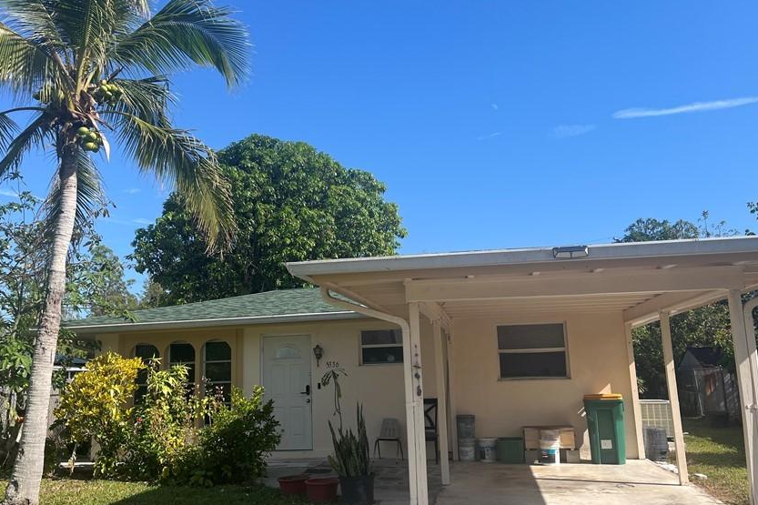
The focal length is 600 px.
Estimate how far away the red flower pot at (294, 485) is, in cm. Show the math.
Edge pixels: (277, 480), (307, 480)
Actual size ~ 37.0 cm
Apparent size = 307 - 277 = 30 px
Depth = focal length * actual size / apparent size = 600 * 37.0 / 30 = 740.0 cm
